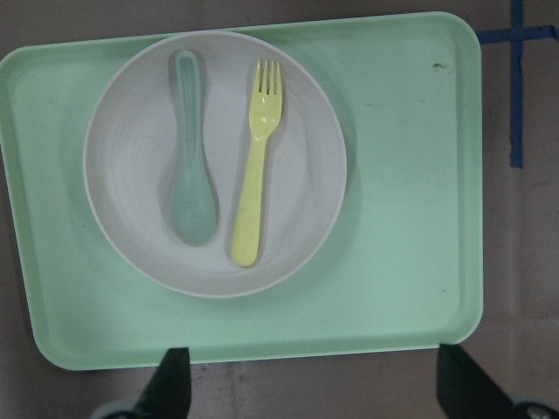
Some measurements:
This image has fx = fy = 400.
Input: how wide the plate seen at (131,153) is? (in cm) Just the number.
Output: 19.9
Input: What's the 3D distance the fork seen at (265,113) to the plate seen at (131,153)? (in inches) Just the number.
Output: 4.4
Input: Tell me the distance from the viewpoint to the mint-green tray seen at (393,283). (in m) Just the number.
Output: 0.341
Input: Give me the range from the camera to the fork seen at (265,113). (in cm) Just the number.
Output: 31.2
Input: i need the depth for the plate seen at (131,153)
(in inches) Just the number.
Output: 12.7
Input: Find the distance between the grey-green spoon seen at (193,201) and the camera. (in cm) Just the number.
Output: 32.7
